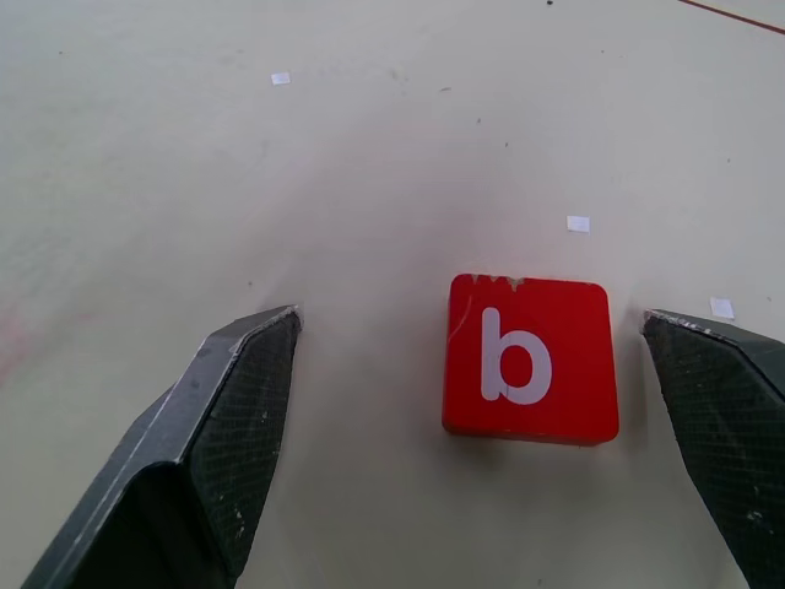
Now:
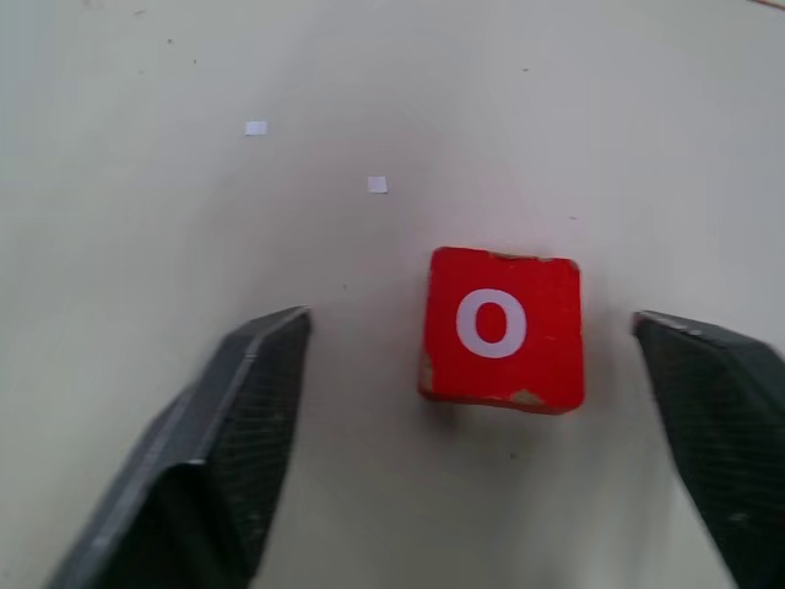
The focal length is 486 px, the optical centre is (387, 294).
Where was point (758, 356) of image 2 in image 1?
on the gripper
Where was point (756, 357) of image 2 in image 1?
on the gripper
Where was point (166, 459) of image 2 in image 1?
on the gripper
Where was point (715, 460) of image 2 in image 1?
on the gripper
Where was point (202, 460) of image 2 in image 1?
on the gripper
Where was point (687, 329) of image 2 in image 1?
on the gripper
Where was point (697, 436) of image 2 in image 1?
on the gripper
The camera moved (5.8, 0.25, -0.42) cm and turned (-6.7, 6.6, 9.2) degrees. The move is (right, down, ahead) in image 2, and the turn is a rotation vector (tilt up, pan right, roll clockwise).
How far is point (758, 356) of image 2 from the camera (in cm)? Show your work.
In image 1: it moves with the camera, so can't triangulate
Depth by eye: about 6.8 cm
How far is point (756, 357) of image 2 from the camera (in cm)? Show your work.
In image 1: it moves with the camera, so can't triangulate
Depth by eye: about 6.8 cm
